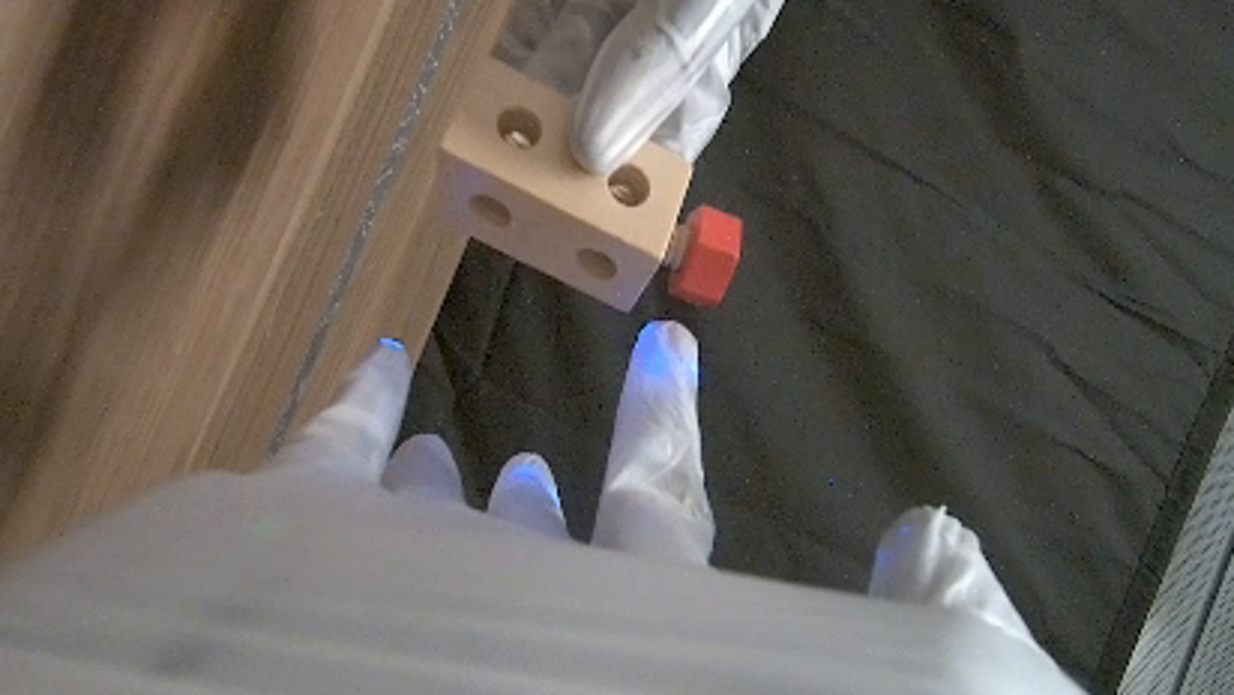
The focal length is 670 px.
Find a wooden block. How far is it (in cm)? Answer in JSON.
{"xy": [573, 223], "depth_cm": 17.0}
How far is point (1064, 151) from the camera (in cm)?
71.7
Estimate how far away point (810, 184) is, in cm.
70.6
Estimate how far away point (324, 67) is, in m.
0.307
